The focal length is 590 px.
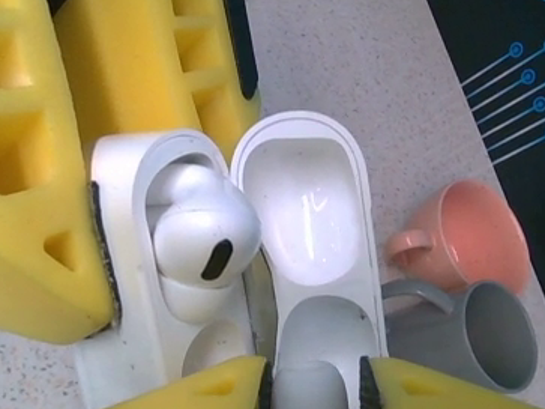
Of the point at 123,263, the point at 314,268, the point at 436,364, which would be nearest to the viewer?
the point at 123,263

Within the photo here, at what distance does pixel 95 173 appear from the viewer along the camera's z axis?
0.272 ft

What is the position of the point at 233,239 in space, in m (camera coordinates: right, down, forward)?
(-0.005, 0.005, 0.082)

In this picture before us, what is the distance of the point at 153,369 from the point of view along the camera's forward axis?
0.290 feet

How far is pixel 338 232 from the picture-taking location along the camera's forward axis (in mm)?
104

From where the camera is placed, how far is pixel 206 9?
0.358ft

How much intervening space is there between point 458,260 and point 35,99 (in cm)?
54.0

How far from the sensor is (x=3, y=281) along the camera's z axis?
0.251 ft

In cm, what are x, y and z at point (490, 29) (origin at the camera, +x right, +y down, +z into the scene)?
(27.1, -21.8, 70.3)

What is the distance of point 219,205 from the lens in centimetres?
8.2

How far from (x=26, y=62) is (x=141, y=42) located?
0.091ft

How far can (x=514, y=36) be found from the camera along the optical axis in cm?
67.8

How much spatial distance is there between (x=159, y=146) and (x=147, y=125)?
21mm

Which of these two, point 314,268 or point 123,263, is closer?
point 123,263

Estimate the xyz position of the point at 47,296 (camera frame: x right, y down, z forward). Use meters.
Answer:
(-0.029, 0.012, 0.078)

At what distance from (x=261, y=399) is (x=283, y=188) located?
0.120 ft

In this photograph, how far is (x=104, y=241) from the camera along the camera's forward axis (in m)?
0.083

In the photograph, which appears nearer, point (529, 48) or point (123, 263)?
point (123, 263)

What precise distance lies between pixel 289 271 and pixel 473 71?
69.7cm

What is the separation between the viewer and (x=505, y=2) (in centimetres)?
68.4

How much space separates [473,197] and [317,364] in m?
0.491

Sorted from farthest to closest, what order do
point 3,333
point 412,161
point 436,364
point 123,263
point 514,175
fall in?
1. point 514,175
2. point 412,161
3. point 436,364
4. point 3,333
5. point 123,263

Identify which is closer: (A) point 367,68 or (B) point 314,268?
(B) point 314,268
